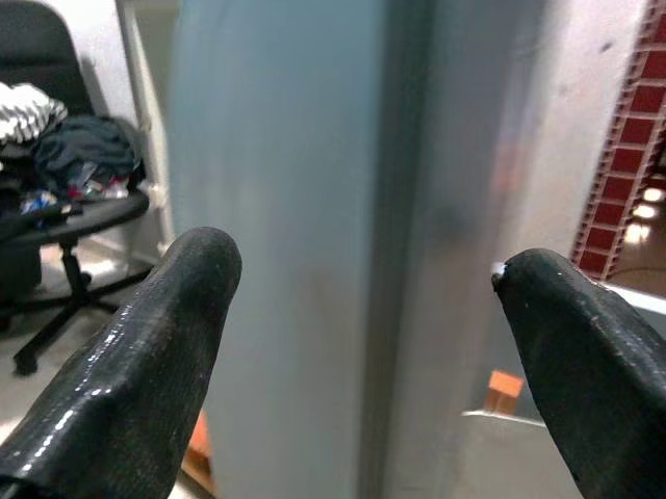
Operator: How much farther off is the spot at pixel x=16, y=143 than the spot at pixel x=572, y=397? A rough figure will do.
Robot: Estimated 108 centimeters.
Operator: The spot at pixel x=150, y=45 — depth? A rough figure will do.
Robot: The depth is 71 centimeters.
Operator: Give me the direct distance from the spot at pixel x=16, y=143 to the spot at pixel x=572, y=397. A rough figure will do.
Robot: Around 145 centimeters.
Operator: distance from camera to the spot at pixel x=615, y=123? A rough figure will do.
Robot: That's 71 centimeters.
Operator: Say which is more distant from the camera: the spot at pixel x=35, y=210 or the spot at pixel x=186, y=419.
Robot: The spot at pixel x=35, y=210, by depth.
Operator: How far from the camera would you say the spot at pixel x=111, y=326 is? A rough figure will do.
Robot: 6 centimeters from the camera.
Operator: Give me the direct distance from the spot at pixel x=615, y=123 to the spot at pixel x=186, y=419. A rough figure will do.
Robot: About 86 centimeters apart.
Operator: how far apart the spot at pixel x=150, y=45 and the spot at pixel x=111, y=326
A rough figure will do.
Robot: Straight line: 79 centimeters.
